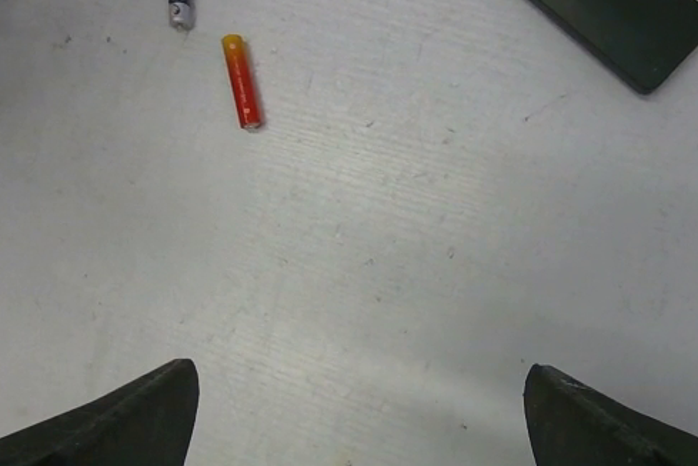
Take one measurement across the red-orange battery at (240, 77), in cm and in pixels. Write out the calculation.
Real size ≈ 4.5 cm
Edges: (231, 34), (252, 129)
Size in the image = sqrt((252 - 231)^2 + (129 - 34)^2) = 97 px
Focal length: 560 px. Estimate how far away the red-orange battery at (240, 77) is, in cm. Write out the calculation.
Distance = focal length * real size / size in the image = 560 * 4.5 / 97 = 26.0 cm
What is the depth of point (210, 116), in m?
0.276
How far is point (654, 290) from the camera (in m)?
0.245
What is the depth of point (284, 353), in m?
0.278
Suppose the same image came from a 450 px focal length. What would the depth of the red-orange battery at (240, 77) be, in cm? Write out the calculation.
Distance = focal length * real size / size in the image = 450 * 4.5 / 97 = 20.9 cm
